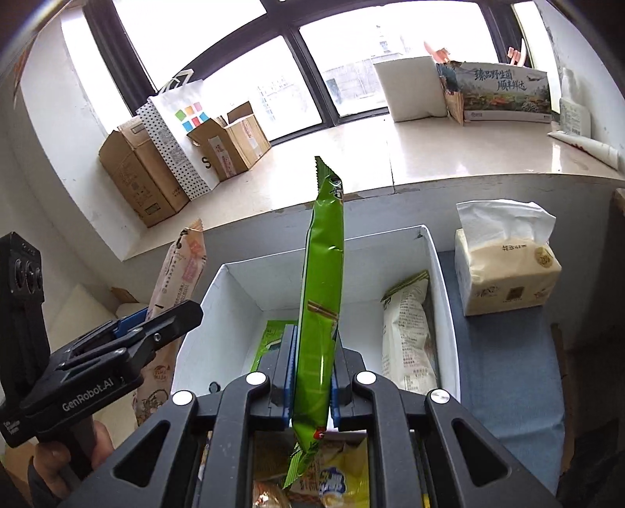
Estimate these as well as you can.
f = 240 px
The estimated depth of point x=141, y=170 from the camera is 23.5 inches.
In the comparison between point x=474, y=187 and point x=259, y=155, the closer to the camera is point x=474, y=187.
From the viewpoint of this photo, point x=275, y=392 is 2.8 inches away.
The depth of point x=365, y=185 is 13.3 inches.
